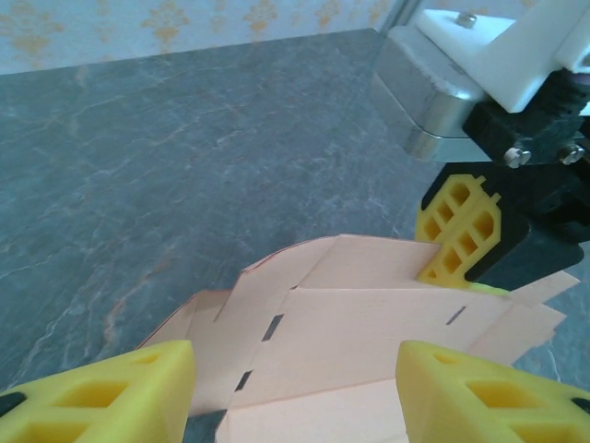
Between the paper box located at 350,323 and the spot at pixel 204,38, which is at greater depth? The spot at pixel 204,38
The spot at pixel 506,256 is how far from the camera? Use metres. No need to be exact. 0.14 metres
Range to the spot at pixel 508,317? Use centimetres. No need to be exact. 26 centimetres
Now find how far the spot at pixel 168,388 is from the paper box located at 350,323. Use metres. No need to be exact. 0.14 metres
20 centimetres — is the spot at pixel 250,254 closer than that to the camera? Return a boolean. False
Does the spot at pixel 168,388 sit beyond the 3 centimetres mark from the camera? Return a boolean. True
